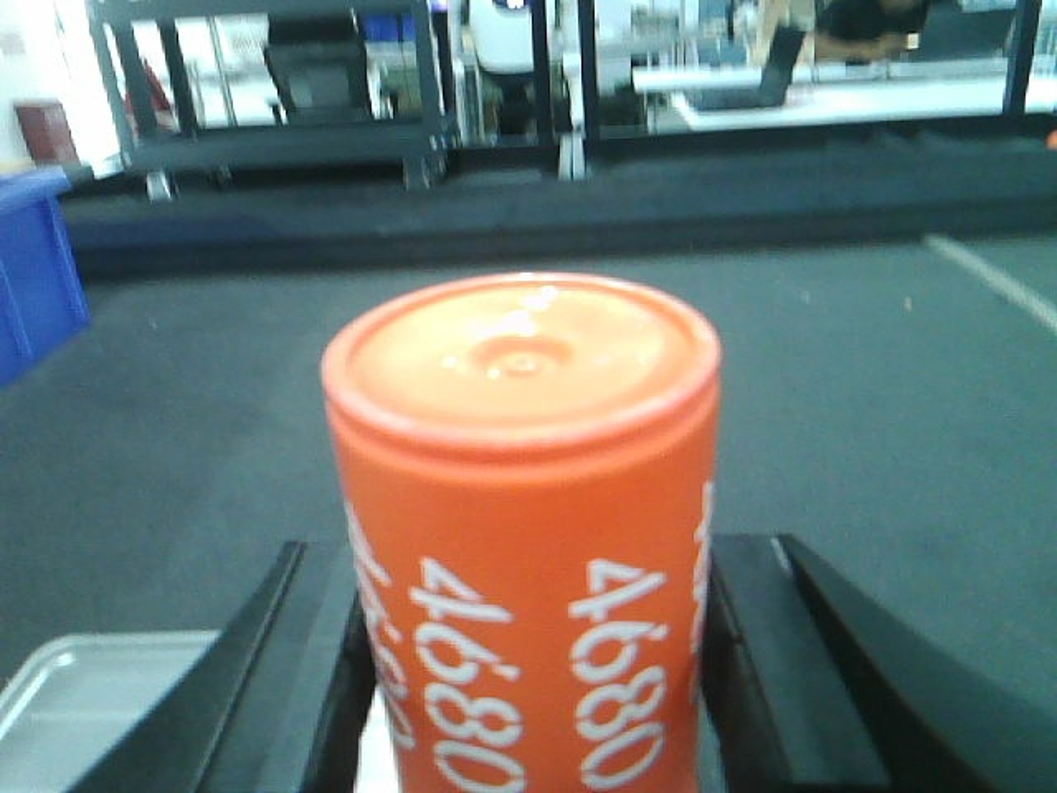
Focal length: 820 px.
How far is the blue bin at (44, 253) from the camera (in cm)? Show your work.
Real span ≈ 19.1 cm
Edges: (44, 169), (44, 356)
Span in the image = 356 − 169 = 187 px
Distance from the camera = focal length × real span / span in the image = 820 × 19.1 / 187 = 83.8 cm
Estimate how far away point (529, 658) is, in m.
0.08
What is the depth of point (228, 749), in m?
0.07
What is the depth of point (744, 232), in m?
0.98
